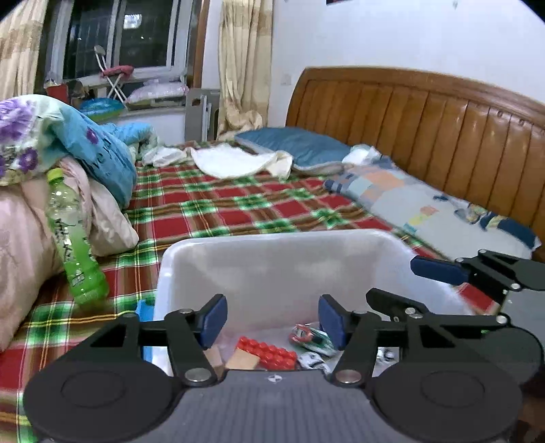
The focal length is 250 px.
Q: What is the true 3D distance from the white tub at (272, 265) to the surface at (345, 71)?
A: Roughly 133.9cm
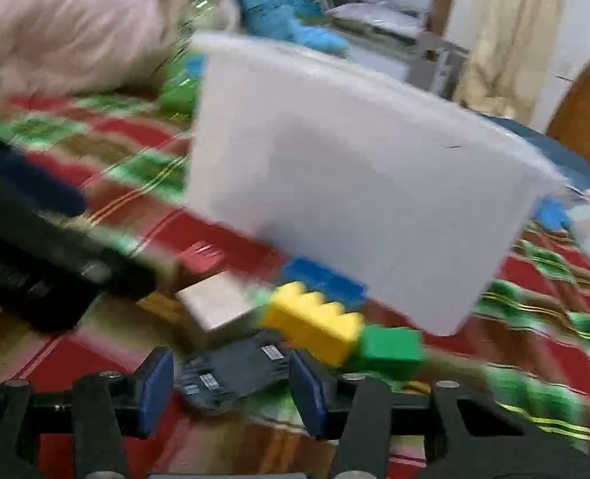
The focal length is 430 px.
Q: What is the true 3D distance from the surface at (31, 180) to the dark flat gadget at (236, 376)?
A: Roughly 13.1cm
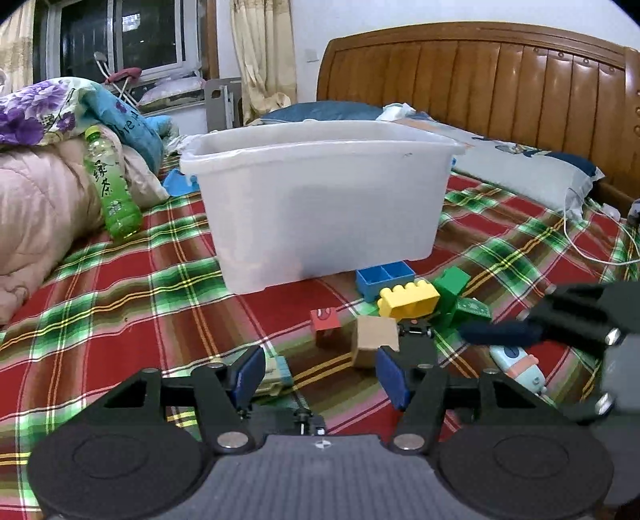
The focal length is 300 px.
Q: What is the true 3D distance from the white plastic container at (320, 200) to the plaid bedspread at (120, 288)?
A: Roughly 24.9cm
